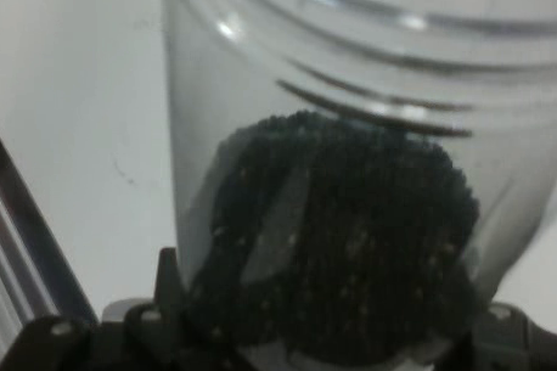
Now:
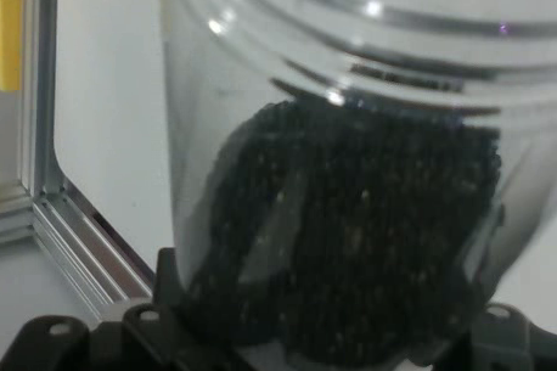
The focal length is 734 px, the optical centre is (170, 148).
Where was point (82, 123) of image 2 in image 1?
[6, 37]
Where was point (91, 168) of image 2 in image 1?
[0, 82]
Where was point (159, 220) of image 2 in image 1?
[55, 151]
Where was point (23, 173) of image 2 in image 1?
out of view
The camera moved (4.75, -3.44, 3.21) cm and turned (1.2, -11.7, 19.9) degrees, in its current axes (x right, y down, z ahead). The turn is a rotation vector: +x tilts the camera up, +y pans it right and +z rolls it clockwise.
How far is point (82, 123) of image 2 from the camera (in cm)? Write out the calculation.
Match in image 1: (6, 37)
Lens distortion: small
Without the rotation = (6, 37) rotated by (-1.2, 11.7, -19.9) degrees = (132, 90)
Disparity in x = 132 - 82 = 50 px
Pixels from centre = 132 - 170 = -38 px
Depth = (focal length * move right - pixels from centre * move ahead) / disparity = (734 * 4.75 - (-38) * 3.21) / 50 = (3486.5 - (-121.98)) / 50 = 3608.48 / 50 = 72.2 cm
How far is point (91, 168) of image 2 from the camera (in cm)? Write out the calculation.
Match in image 1: (0, 82)
Lens distortion: small
Without the rotation = (0, 82) rotated by (-1.2, 11.7, -19.9) degrees = (141, 133)
Disparity in x = 141 - 91 = 50 px
Pixels from centre = 141 - 170 = -29 px
Depth = (focal length * move right - pixels from centre * move ahead) / disparity = (734 * 4.75 - (-29) * 3.21) / 50 = (3486.5 - (-93.09)) / 50 = 3579.59 / 50 = 71.6 cm
